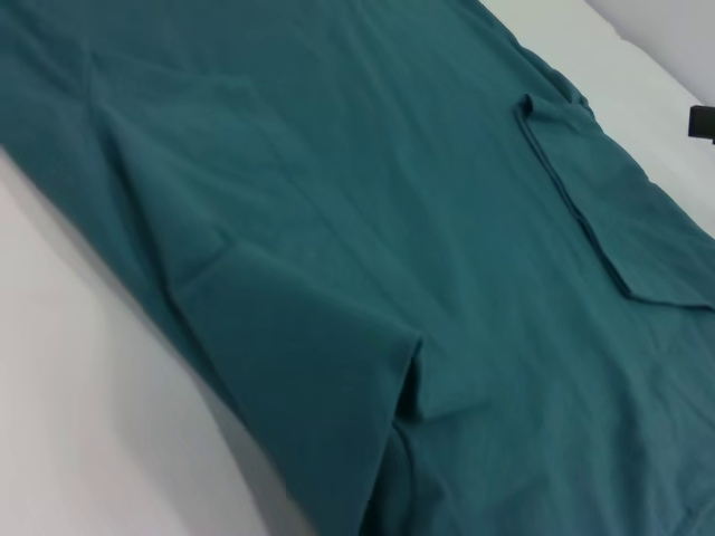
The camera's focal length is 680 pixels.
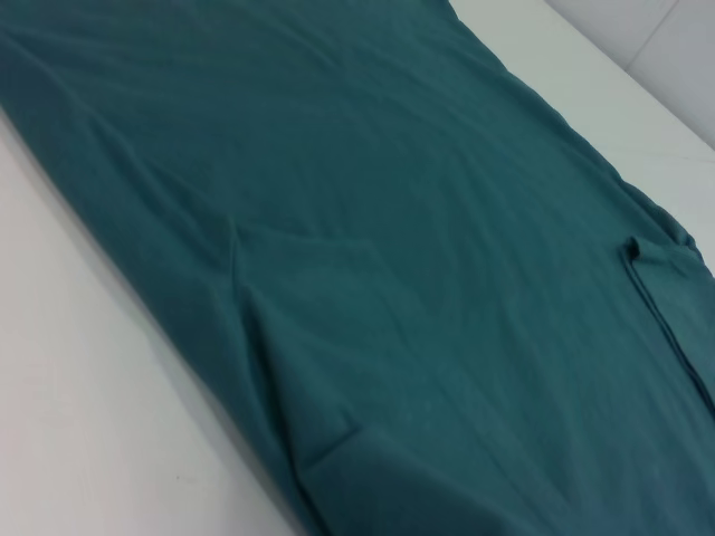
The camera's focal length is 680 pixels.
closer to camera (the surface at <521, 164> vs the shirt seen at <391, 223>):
the shirt seen at <391, 223>
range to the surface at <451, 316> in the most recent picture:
354mm
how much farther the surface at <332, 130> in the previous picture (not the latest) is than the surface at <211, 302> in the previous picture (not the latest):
134mm
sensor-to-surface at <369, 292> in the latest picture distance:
336mm
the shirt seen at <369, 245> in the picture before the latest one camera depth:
307mm
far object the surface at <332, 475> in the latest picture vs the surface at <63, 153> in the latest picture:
the surface at <63, 153> in the latest picture
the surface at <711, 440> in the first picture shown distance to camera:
338mm
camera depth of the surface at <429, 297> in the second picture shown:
357mm
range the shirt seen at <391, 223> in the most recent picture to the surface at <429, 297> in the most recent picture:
58mm
